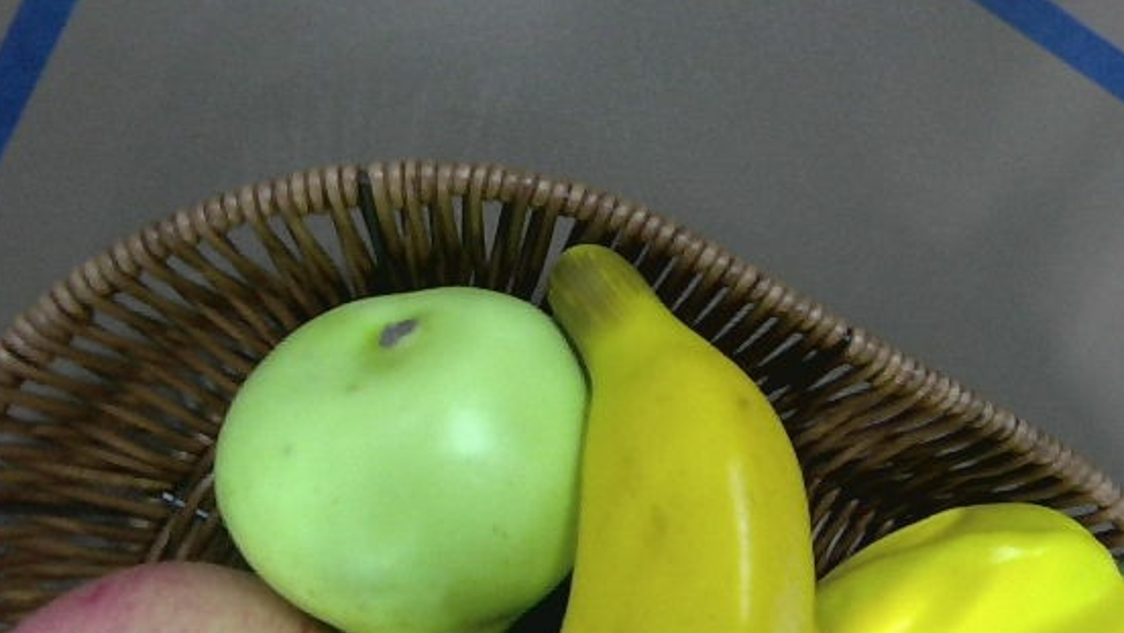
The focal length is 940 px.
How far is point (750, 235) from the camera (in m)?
0.233
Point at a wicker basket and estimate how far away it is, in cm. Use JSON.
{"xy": [76, 432], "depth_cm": 19.7}
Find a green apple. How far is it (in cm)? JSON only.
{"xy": [398, 456], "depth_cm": 15.9}
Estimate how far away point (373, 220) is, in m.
0.188
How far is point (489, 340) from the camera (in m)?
0.173
